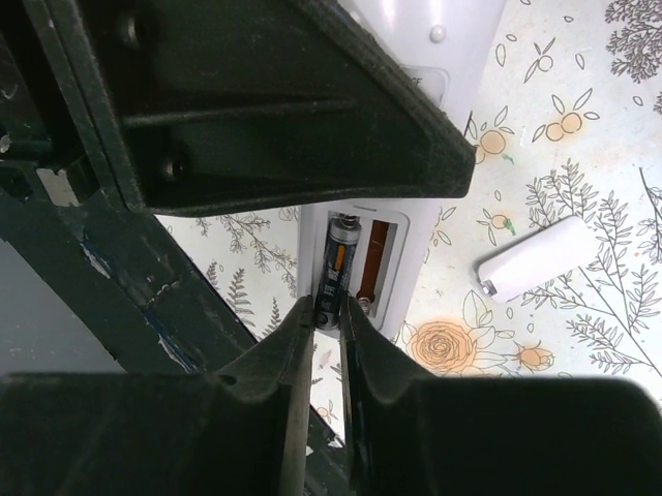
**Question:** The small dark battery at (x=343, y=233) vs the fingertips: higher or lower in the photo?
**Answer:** higher

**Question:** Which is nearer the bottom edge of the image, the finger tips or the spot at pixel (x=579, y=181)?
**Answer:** the finger tips

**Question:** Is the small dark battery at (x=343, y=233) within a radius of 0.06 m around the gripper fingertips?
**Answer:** yes

